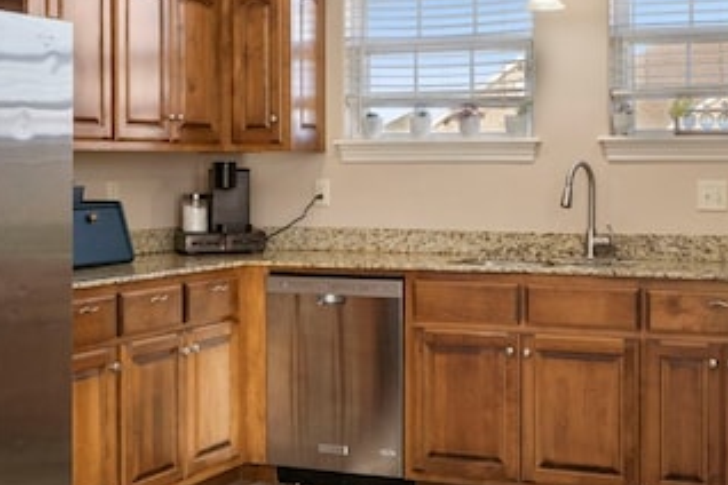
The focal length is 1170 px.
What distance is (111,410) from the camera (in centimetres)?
395

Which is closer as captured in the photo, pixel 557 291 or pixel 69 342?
pixel 69 342

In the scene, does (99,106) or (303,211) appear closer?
(99,106)

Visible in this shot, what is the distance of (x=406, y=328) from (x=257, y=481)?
929 mm

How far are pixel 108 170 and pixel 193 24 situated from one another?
0.68 m

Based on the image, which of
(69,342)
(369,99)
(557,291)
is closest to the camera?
(69,342)

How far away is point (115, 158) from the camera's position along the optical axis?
479 centimetres

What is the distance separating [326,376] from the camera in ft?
14.8

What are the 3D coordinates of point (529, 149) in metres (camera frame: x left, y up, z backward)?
(-0.67, 0.38, -4.72)

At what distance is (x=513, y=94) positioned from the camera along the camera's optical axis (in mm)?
4787

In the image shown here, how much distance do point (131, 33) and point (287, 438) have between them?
165 cm

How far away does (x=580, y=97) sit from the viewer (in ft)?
15.2

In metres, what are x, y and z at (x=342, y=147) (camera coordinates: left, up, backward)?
(0.09, 0.41, -5.12)

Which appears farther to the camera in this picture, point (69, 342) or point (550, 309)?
point (550, 309)

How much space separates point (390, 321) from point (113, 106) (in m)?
1.28

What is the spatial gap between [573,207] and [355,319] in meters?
0.99

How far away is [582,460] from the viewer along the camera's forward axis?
163 inches

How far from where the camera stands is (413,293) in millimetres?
4379

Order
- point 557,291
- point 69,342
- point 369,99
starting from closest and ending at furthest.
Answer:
point 69,342 < point 557,291 < point 369,99

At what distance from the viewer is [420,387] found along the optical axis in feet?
14.4

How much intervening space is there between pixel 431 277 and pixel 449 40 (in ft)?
3.74

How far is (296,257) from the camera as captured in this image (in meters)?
4.78

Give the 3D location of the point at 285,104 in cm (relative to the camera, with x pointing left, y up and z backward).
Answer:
(32, 57, -488)
